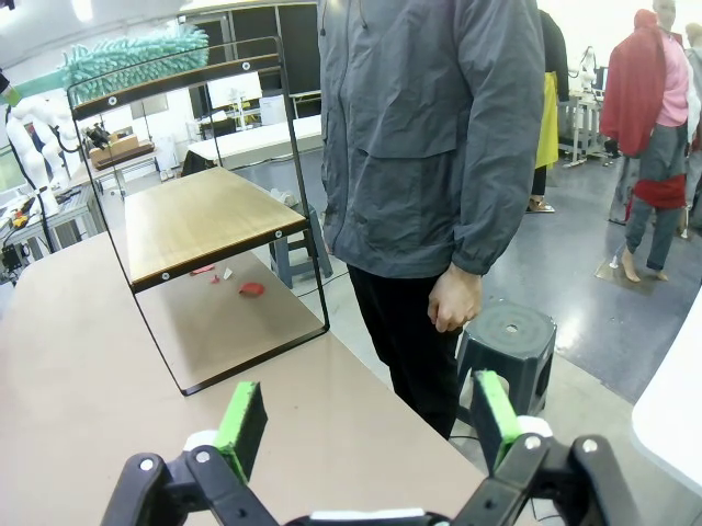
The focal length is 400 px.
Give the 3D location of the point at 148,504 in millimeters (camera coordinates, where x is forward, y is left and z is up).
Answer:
(74, 45, -53)

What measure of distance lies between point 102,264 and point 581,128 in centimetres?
434.7

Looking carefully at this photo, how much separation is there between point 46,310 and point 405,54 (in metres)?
0.916

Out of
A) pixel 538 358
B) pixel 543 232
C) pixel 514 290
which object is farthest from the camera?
pixel 543 232

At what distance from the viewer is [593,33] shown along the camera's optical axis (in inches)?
134.50

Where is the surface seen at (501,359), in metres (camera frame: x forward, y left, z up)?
(1.059, -0.446, -0.241)

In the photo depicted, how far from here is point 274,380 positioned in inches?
18.07

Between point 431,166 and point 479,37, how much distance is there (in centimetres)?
19.9

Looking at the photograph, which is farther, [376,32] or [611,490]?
[376,32]

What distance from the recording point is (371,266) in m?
0.667

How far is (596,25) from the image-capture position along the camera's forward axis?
11.006 feet

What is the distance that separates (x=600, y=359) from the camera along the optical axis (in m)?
1.398

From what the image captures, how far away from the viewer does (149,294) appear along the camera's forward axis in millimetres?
725

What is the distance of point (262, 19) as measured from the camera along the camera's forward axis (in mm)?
6331

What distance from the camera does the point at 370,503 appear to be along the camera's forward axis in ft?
0.984

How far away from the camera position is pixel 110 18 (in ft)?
14.287

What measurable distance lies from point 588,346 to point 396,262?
52.40 inches

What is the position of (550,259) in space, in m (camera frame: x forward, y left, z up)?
(2.156, -1.216, 0.093)

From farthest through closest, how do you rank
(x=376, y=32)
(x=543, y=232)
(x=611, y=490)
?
(x=543, y=232)
(x=376, y=32)
(x=611, y=490)

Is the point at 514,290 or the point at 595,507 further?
the point at 514,290

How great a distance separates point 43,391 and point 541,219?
2.890 metres

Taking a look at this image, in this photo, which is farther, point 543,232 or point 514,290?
point 543,232

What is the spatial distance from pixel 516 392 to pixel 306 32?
7574mm
